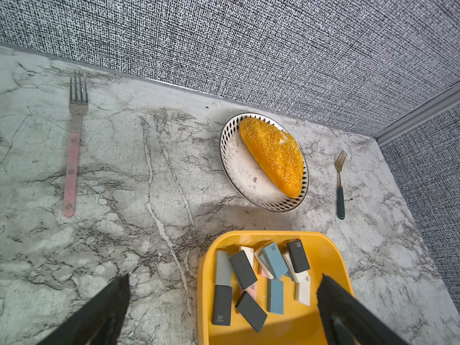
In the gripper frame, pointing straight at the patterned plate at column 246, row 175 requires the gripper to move down.
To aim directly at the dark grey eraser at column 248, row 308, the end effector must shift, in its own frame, down.
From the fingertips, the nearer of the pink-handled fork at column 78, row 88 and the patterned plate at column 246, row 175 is the patterned plate.
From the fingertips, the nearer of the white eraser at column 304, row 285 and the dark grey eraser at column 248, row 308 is the dark grey eraser.
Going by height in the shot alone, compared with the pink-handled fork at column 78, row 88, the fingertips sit lower.
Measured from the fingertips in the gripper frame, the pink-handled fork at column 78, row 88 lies 227 mm left, 66 mm up and 273 mm forward.
